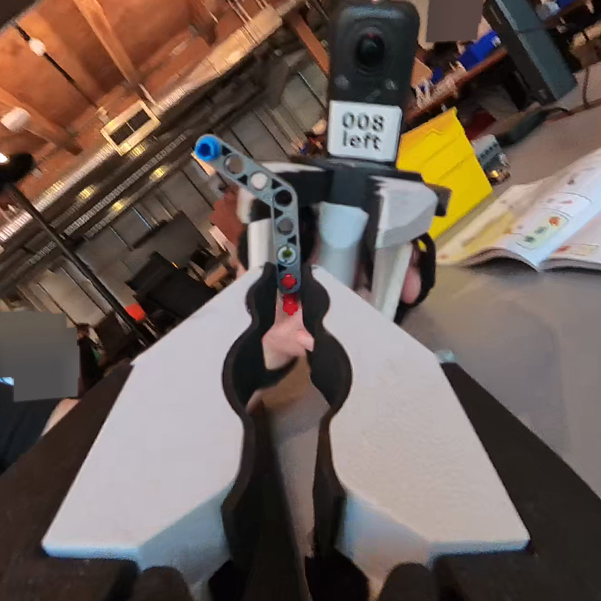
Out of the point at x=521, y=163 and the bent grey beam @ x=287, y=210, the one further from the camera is the point at x=521, y=163.
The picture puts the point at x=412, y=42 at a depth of 25.2 cm.
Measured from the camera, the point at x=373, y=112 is 27.5 cm away.
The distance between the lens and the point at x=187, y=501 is 6.8 cm.
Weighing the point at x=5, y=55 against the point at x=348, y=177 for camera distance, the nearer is the point at x=348, y=177.
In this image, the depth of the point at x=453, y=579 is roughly 6.0 cm.
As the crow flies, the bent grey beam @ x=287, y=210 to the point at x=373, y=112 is 15.6 cm.
